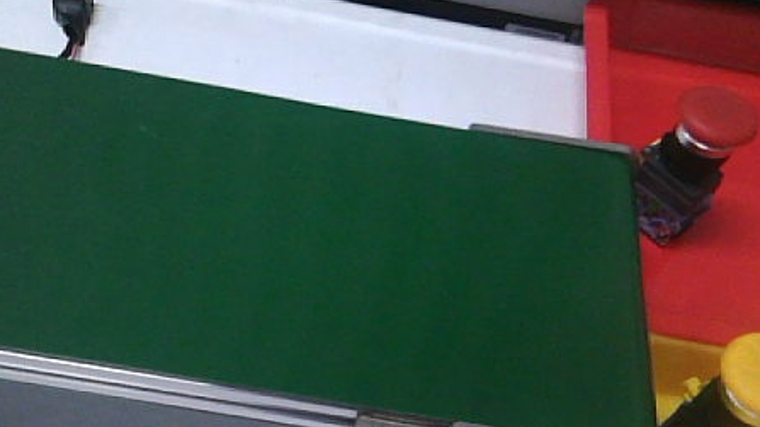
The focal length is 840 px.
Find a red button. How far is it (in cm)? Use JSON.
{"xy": [720, 116], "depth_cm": 38.8}
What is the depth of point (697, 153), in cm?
39.5
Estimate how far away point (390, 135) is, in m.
0.371
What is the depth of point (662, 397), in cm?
39.0
